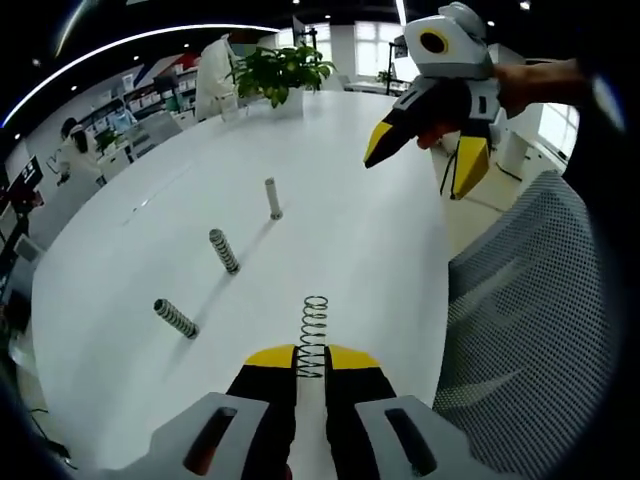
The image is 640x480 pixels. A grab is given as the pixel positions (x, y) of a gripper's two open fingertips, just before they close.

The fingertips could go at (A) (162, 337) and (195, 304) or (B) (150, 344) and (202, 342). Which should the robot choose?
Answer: A

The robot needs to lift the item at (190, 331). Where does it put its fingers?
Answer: [[175, 335], [180, 306]]

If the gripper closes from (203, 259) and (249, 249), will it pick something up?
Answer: Yes

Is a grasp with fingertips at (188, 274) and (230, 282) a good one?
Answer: No

